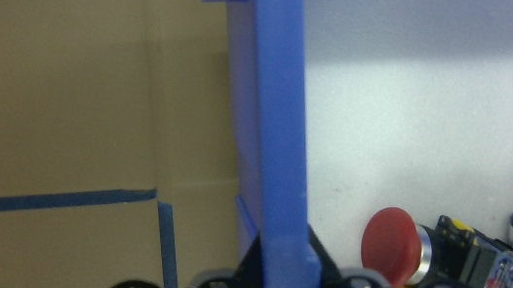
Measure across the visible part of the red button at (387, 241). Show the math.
True size ≈ 4.0 cm
Endpoints: (366, 226), (419, 263)
Size in the image = √((419 - 366)² + (263 - 226)²) = 65 px
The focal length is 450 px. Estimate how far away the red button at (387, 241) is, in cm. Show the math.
Depth = focal length × true size / size in the image = 450 × 4.0 / 65 = 27.7 cm
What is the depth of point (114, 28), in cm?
30.4
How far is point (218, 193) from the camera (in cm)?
32.4
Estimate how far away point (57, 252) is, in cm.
31.3
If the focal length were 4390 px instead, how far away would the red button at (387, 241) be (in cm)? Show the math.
Depth = focal length × true size / size in the image = 4390 × 4.0 / 65 = 270.2 cm
